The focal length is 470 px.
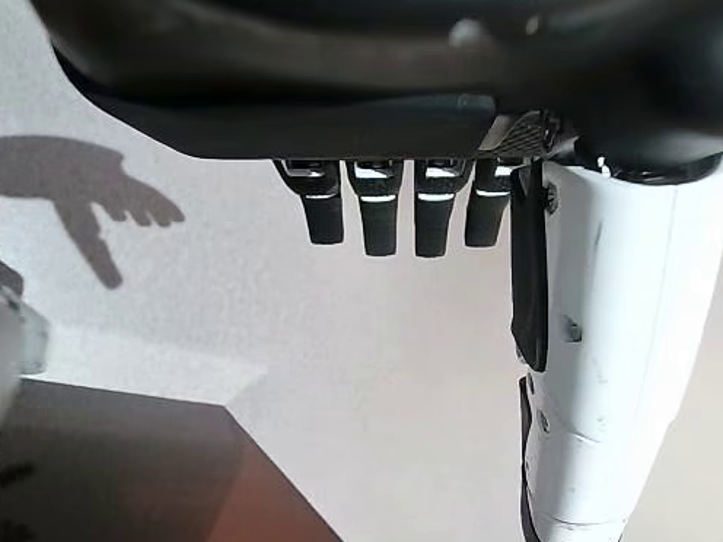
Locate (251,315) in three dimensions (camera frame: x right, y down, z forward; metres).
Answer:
(-0.164, 0.068, 0.735)

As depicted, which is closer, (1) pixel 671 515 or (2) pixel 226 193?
(2) pixel 226 193

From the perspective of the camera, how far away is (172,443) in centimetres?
52.7

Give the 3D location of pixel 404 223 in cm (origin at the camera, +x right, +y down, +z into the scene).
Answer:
(8.8, -9.6, 95.4)

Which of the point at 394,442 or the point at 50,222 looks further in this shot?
the point at 394,442

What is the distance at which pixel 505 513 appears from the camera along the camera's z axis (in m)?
1.300

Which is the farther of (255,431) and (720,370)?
(720,370)

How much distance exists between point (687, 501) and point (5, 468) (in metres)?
1.680

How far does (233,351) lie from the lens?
71.9cm

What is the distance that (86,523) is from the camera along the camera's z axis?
1.152ft

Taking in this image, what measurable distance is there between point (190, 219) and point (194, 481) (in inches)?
13.54

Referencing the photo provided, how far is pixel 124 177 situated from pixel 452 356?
757 mm

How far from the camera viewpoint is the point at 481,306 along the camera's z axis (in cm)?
115.8

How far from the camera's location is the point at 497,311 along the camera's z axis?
1208mm

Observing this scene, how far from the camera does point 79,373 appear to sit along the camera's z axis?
0.589 meters

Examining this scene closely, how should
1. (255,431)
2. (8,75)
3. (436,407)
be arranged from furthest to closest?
(436,407), (255,431), (8,75)

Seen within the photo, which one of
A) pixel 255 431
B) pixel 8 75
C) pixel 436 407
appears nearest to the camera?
pixel 8 75

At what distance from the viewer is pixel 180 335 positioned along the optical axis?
66.5cm

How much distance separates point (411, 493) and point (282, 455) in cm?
37.2

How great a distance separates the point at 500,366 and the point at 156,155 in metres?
0.962

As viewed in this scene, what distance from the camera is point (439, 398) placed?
1.060 meters

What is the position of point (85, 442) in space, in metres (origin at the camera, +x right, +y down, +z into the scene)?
(-0.253, 0.158, 0.462)

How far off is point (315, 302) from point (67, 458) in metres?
0.439
